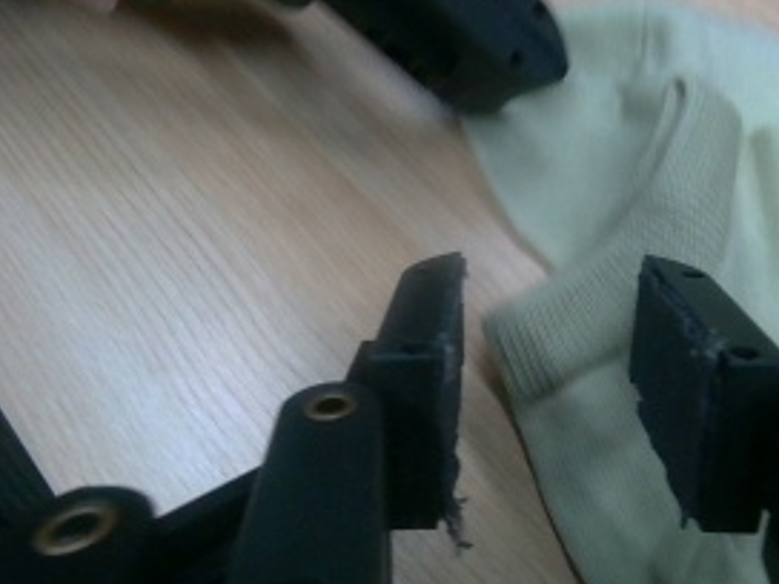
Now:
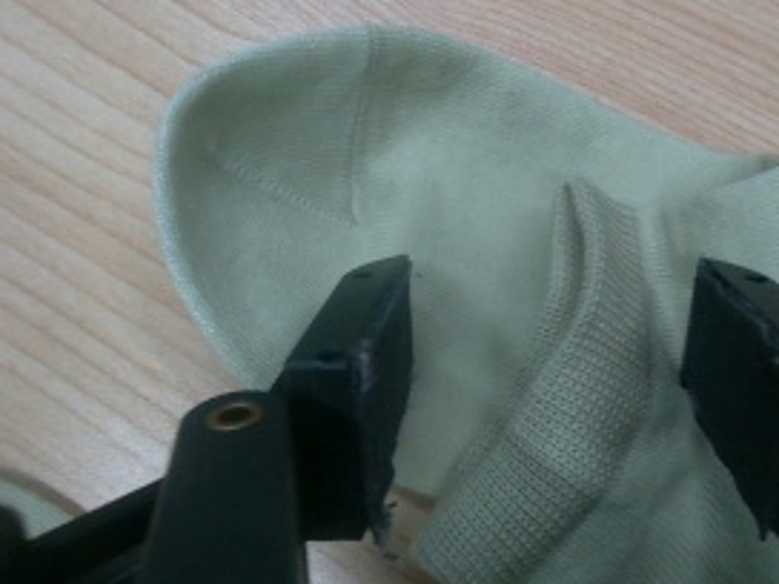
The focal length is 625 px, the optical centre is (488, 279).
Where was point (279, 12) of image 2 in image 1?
out of view
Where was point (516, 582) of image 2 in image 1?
out of view
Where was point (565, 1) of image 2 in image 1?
out of view
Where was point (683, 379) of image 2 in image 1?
on the gripper
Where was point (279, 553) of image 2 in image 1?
on the gripper
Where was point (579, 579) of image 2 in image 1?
out of view
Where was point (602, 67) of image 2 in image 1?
out of view
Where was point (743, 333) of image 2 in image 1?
on the gripper
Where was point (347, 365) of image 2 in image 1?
on the gripper
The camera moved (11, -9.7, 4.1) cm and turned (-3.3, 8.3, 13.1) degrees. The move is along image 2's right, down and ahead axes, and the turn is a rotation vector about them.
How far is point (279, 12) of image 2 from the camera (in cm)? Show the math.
Match in image 1: out of view, so can't triangulate
Depth: about 13.2 cm
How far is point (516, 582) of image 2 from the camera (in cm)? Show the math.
Match in image 1: out of view, so can't triangulate
Depth: about 8.6 cm
